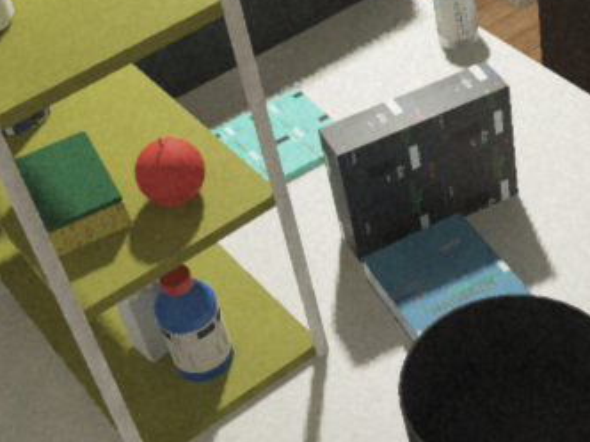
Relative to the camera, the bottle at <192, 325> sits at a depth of 1.16 m.
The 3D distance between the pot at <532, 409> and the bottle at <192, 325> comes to 0.33 m.
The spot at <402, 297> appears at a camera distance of 1.23 m.
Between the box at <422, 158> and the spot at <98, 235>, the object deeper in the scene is the box at <422, 158>.
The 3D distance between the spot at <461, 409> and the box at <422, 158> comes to 0.27 m.
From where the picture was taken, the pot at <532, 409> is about 1.13 m away.
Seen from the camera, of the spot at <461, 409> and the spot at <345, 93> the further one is the spot at <345, 93>.
